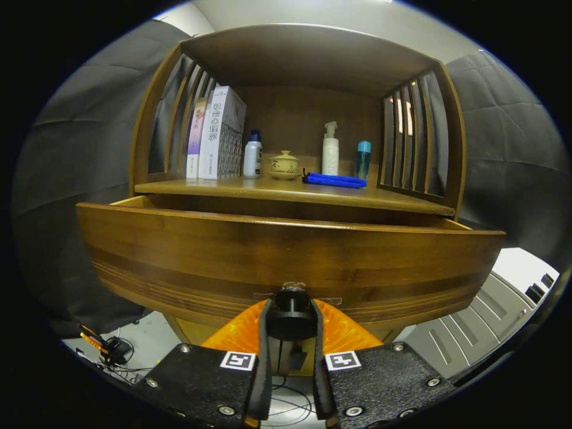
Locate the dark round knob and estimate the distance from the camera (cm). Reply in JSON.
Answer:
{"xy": [292, 322], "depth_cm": 11.9}

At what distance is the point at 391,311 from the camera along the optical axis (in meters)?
0.168

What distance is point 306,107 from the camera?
52.7 centimetres

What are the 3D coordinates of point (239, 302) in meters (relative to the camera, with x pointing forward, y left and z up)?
(0.171, 0.046, -0.099)

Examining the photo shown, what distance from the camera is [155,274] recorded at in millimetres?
167

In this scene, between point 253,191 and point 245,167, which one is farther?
point 245,167

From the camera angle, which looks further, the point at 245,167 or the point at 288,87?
the point at 288,87

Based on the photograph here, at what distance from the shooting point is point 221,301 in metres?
0.173

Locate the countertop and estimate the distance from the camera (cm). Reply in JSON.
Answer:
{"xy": [292, 193], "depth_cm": 25.4}

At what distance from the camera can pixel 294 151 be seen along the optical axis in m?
0.564

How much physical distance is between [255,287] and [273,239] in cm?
5.8

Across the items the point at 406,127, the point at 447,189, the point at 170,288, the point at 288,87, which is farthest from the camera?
the point at 288,87

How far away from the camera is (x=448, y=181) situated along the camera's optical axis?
0.823 feet

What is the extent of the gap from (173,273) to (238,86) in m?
0.666

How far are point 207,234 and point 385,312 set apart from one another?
0.673 ft

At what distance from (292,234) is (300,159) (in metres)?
0.463

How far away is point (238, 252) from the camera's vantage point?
0.529ft

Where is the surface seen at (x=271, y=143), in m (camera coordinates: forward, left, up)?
(0.560, 0.045, 0.247)

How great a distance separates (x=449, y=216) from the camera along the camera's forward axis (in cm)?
24.3
